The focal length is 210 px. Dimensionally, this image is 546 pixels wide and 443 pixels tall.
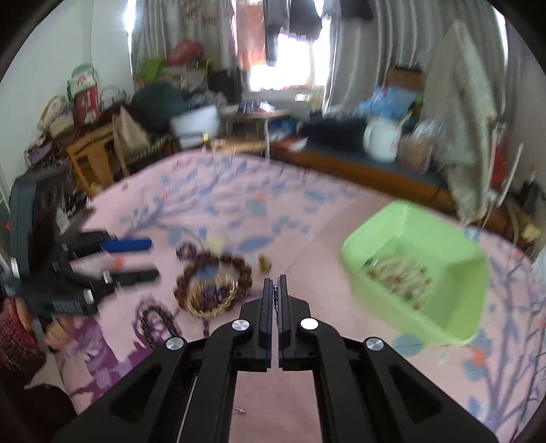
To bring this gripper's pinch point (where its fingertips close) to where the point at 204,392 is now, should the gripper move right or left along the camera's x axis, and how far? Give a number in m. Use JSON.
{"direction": "left", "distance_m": 0.021}

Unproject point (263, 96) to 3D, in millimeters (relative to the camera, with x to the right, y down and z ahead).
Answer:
(-108, -1354, 1781)

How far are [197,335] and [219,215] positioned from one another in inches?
8.36

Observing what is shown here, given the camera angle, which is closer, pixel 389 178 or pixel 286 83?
pixel 389 178

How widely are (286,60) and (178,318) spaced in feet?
7.09

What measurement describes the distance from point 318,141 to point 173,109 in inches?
58.03

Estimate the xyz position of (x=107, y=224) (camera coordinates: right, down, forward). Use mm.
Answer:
(-374, -18, 360)

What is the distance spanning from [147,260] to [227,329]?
26.2 cm

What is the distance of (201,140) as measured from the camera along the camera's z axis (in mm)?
1501

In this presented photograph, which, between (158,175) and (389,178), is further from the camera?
(158,175)

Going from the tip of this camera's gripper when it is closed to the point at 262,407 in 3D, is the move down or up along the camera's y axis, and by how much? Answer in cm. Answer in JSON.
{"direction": "down", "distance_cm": 11.2}

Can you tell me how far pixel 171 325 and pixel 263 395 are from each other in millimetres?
123

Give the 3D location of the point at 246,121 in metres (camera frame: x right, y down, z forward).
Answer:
(-0.239, -0.945, 1.606)

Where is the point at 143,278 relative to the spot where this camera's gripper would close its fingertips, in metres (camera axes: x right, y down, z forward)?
(-0.113, 0.003, 0.021)

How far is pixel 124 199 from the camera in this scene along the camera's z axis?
43.9cm

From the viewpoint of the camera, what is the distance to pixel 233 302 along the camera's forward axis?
214 millimetres

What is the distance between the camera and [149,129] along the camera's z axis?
1356mm

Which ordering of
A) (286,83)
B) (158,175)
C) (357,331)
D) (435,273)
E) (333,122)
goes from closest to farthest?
(357,331) < (435,273) < (333,122) < (158,175) < (286,83)

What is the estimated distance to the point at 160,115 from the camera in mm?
1307

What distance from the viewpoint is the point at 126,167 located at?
1.28 meters

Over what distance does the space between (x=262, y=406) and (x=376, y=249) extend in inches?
9.02

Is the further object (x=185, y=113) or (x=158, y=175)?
(x=185, y=113)

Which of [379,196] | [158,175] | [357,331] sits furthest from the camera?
[158,175]

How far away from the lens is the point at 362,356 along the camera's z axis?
63 millimetres

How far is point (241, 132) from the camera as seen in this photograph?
5.959 ft

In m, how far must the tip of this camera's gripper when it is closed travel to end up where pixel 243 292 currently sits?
0.10

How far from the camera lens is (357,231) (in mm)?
218
